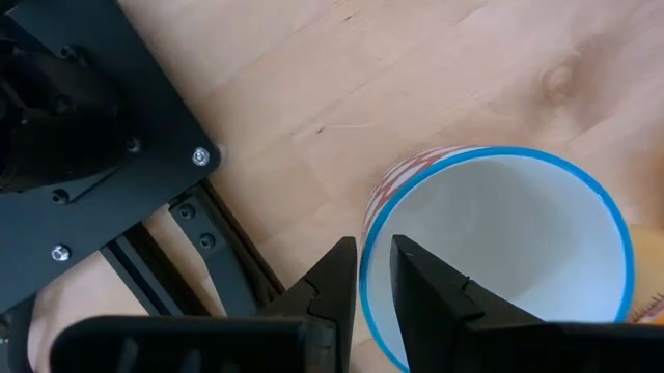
[request] The surface at (548,106) closer than 30 centimeters to the lens? Return a boolean.
[reply] True
[request] depth of the surface at (220,139)
Answer in cm. Just the number.
[reply] 21.1
[request] The surface at (85,171) from the surface at (220,139), distance? Answer in cm. Just the number.
[reply] 7.3
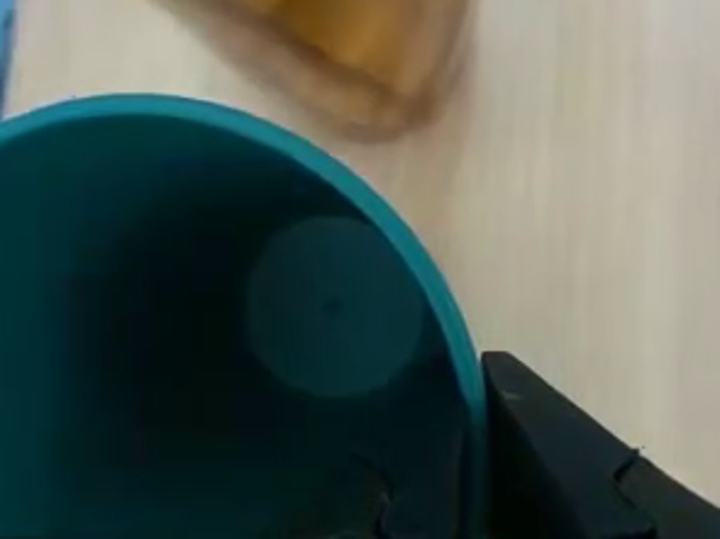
[request] The surface at (91,454) closer than 30 centimeters to the lens? Return a boolean.
[reply] True
[request] depth of the surface at (262,469)
Answer in cm. Just the number.
[reply] 15.8
[request] The surface at (196,154) from the surface at (635,379), distance? Answer in cm. Just the number.
[reply] 29.1
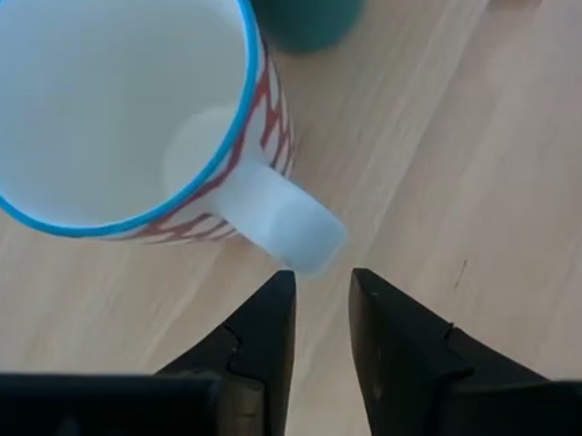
[request] The surface at (266,385) closer than 2 centimeters to the lens? Return a boolean.
[reply] False
[request] depth of the surface at (149,351)
Answer in cm. Just the number.
[reply] 20.8
[request] The surface at (325,80) from the surface at (435,366), distance? Answer in cm. Just the number.
[reply] 17.1
